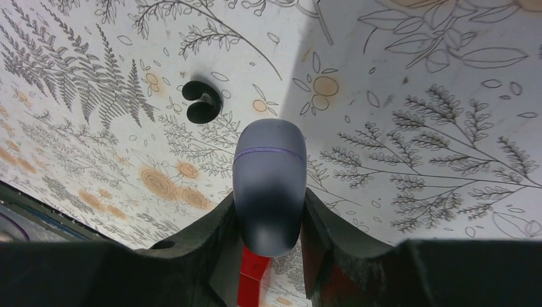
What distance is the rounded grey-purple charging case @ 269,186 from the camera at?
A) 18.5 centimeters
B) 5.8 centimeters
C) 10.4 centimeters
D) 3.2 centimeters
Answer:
C
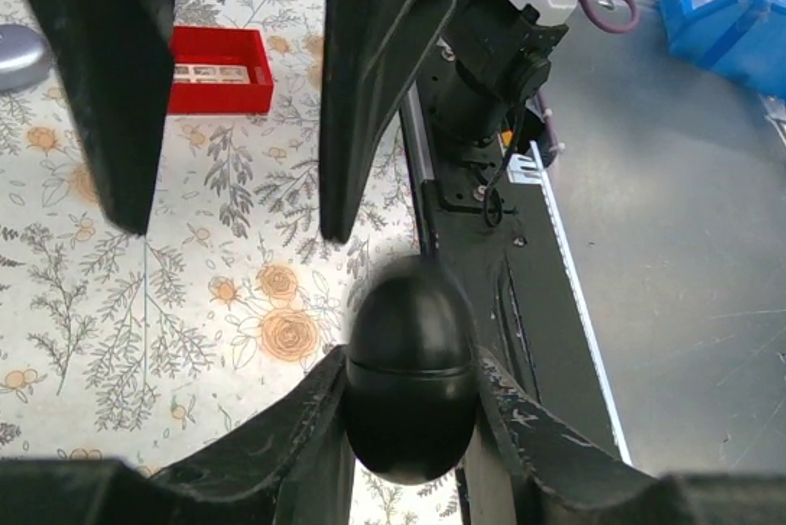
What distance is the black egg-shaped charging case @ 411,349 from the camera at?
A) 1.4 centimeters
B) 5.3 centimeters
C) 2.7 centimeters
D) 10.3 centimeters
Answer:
D
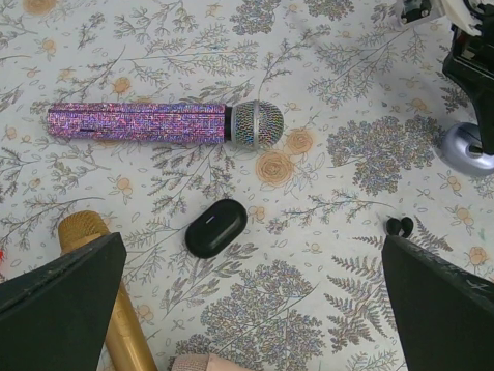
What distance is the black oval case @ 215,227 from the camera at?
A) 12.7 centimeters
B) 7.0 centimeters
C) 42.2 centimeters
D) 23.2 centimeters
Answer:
C
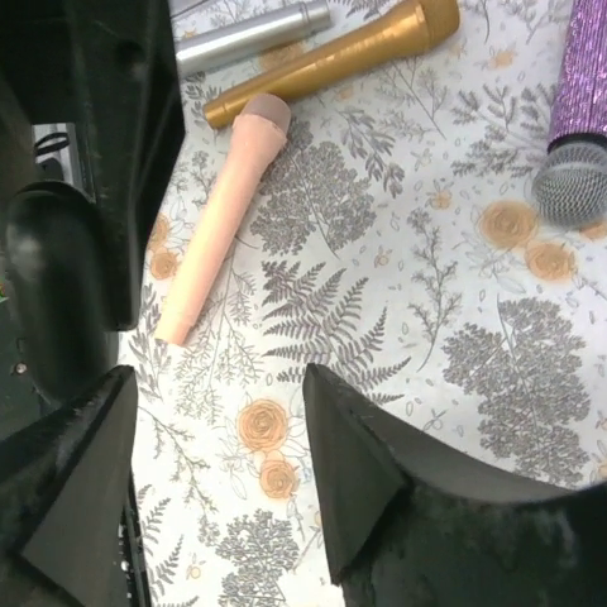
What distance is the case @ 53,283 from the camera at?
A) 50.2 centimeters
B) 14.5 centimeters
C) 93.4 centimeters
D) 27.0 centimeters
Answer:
B
